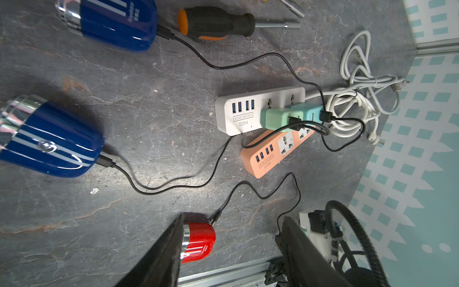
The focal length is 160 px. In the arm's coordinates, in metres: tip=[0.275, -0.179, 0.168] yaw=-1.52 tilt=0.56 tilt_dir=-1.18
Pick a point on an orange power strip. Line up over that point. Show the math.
Orange power strip: at (260, 157)
Where the gripper would land: (175, 149)
Offset right in the picture: about 0.127 m
Offset up in the picture: about -0.027 m
Picture right, in the arm's axes = (cos(yaw), sin(yaw)) = (cos(-1.52), sin(-1.52)) = (0.051, -0.999)
Picture up, in the arm's axes = (-sin(yaw), cos(yaw)) = (0.999, 0.051)
Move = offset right * picture right + offset up * picture up = 0.127 * (0.051, -0.999) + (-0.027) * (0.999, 0.051) = (-0.020, -0.128) m
New position = tip + move = (0.275, -0.179) + (-0.020, -0.128) = (0.255, -0.307) m
Distance to move = sqrt((-0.020)^2 + (-0.128)^2) = 0.130 m
Lined up already (within 0.02 m)? 0.130 >= 0.02, so no
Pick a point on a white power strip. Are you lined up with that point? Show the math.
White power strip: at (238, 109)
Where the gripper would land: (175, 149)
Offset right in the picture: about 0.082 m
Offset up in the picture: about 0.050 m
Picture right, in the arm's axes = (cos(yaw), sin(yaw)) = (cos(-1.52), sin(-1.52)) = (0.051, -0.999)
Picture up, in the arm's axes = (-sin(yaw), cos(yaw)) = (0.999, 0.051)
Move = offset right * picture right + offset up * picture up = 0.082 * (0.051, -0.999) + 0.050 * (0.999, 0.051) = (0.054, -0.079) m
New position = tip + move = (0.275, -0.179) + (0.054, -0.079) = (0.329, -0.258) m
Distance to move = sqrt(0.054^2 + (-0.079)^2) = 0.096 m
Lined up (within 0.02 m)? 0.096 >= 0.02, so no
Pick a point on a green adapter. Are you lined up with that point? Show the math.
Green adapter: at (303, 111)
Where the gripper would land: (175, 149)
Offset right in the picture: about 0.167 m
Offset up in the picture: about 0.046 m
Picture right, in the arm's axes = (cos(yaw), sin(yaw)) = (cos(-1.52), sin(-1.52)) = (0.051, -0.999)
Picture up, in the arm's axes = (-sin(yaw), cos(yaw)) = (0.999, 0.051)
Move = offset right * picture right + offset up * picture up = 0.167 * (0.051, -0.999) + 0.046 * (0.999, 0.051) = (0.054, -0.164) m
New position = tip + move = (0.275, -0.179) + (0.054, -0.164) = (0.329, -0.343) m
Distance to move = sqrt(0.054^2 + (-0.164)^2) = 0.173 m
Lined up (within 0.02 m)? 0.173 >= 0.02, so no
